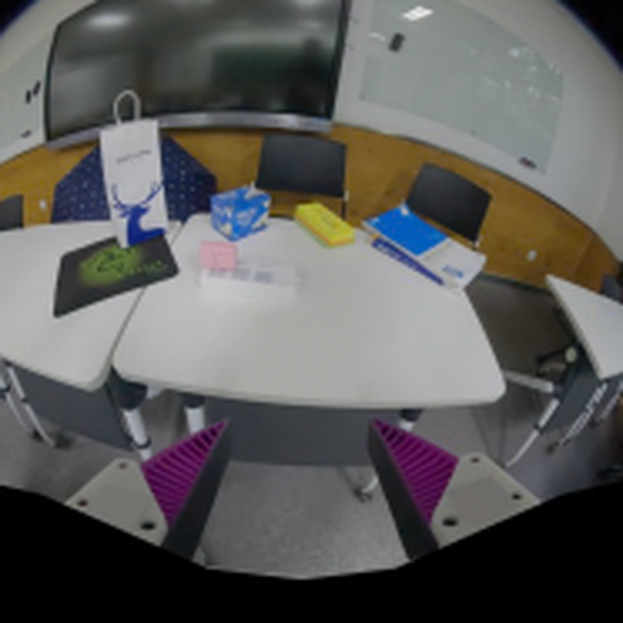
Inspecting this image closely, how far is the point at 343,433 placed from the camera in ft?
2.074

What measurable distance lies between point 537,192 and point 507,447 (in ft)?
5.885

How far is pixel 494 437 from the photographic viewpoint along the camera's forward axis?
48.72 inches

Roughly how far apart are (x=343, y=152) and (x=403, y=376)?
1.208 meters

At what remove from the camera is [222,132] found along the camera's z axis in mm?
1358

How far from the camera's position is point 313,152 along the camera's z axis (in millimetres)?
1275

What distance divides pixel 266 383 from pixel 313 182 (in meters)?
1.206

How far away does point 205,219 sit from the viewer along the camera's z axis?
713mm

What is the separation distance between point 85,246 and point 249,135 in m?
1.186

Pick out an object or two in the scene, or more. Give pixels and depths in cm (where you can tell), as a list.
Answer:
- white paper bag (135, 175): 49.3 cm
- blue box (239, 212): 60.5 cm
- whiteboard (457, 68)
- black mat (112, 279): 50.0 cm
- blue book (423, 246): 72.4 cm
- dark screen (212, 41)

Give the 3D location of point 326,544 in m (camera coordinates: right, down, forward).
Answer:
(0.065, 0.870, 0.832)

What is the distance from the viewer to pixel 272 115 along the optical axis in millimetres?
1228

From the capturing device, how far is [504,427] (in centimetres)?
128.2

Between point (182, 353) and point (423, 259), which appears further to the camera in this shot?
point (423, 259)

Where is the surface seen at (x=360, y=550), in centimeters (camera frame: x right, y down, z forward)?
(19.6, 91.4, 81.9)

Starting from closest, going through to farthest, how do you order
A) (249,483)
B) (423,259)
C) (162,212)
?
(162,212), (423,259), (249,483)

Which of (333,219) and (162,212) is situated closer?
(162,212)

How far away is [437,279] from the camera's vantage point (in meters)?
0.655
